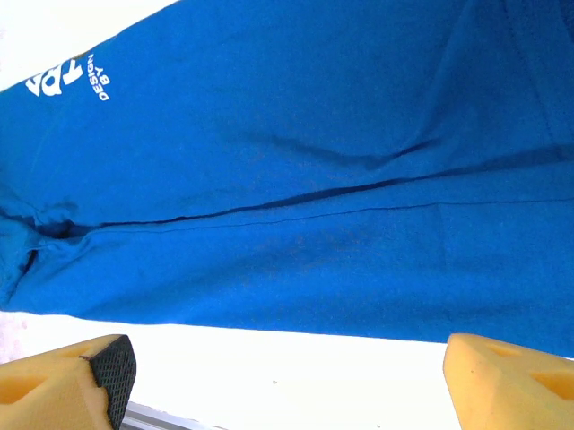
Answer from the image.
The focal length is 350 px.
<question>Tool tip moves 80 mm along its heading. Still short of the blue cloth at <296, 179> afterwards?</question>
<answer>yes</answer>
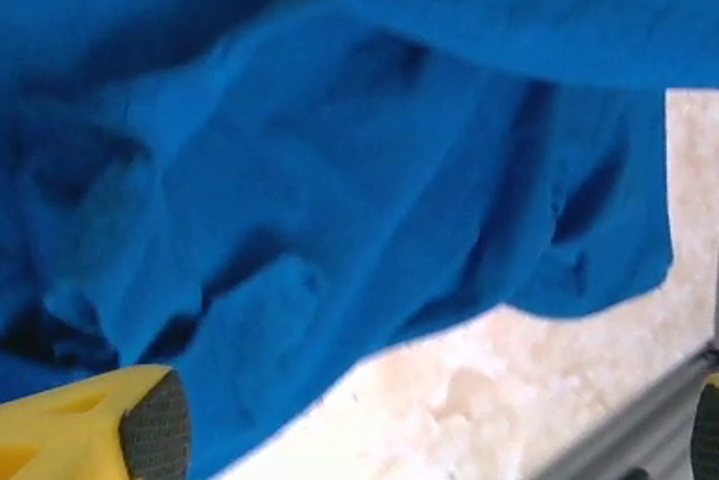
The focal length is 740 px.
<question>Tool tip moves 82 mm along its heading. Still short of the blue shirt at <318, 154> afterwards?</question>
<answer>yes</answer>
